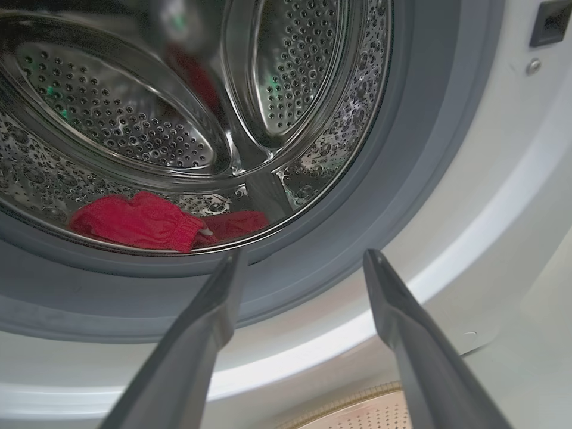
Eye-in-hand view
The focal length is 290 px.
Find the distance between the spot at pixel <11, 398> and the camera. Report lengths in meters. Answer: 0.197 m
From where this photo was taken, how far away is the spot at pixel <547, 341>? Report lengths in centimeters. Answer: 39.9 cm
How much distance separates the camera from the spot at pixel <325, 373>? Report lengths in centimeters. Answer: 27.6 cm
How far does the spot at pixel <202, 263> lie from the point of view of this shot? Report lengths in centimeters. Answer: 24.0 cm
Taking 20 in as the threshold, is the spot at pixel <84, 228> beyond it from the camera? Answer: no
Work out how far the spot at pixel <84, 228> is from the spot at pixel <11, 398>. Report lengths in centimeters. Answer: 12.1 cm
